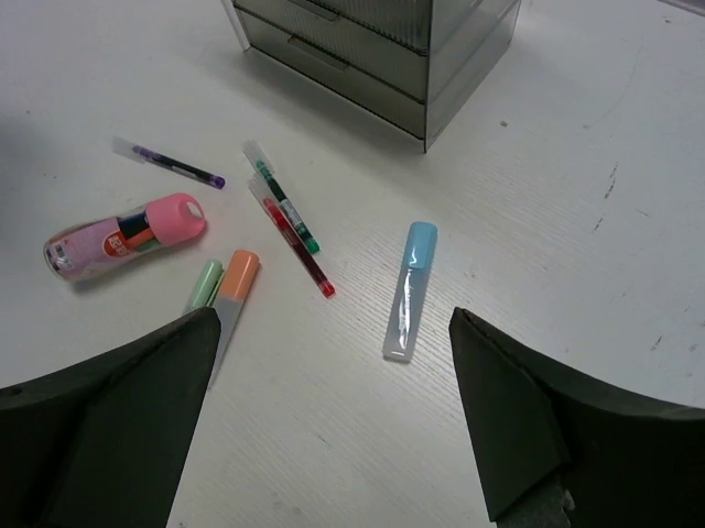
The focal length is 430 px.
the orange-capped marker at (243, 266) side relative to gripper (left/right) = left
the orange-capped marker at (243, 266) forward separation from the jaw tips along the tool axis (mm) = 153
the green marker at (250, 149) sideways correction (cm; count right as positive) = -10
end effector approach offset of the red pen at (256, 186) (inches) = 10
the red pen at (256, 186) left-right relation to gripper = left
